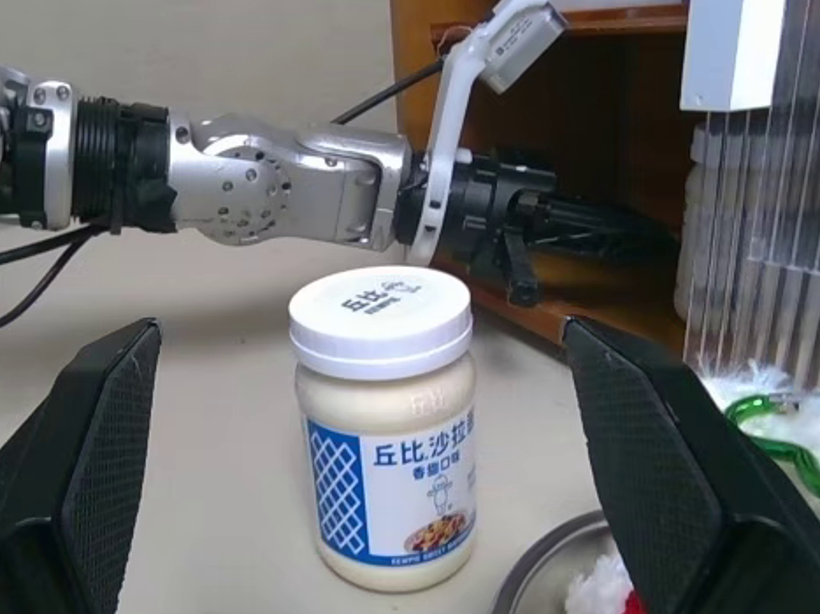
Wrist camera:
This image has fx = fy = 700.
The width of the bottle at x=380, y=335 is 5.4 cm.
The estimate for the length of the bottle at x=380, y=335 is 10.8 cm.
